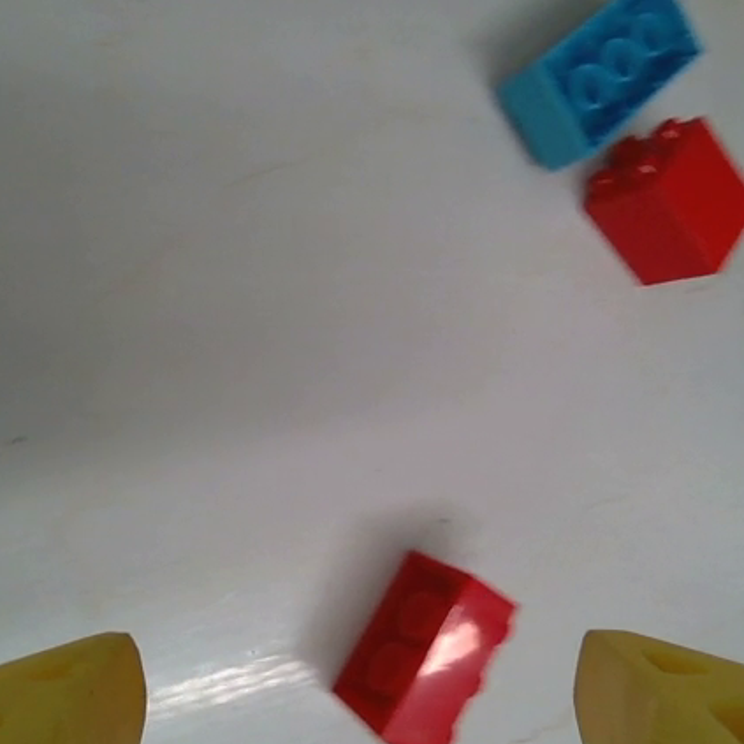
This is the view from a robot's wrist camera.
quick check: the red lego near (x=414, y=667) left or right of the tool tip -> right
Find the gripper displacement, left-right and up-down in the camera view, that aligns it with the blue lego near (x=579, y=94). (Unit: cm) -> 6.7 cm to the right, 6.8 cm up
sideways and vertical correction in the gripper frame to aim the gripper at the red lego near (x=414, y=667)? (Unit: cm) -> 1.5 cm to the right, 6.4 cm down
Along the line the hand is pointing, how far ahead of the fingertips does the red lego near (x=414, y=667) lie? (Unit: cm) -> 6.2 cm
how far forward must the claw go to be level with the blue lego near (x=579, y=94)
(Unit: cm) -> 15.9 cm
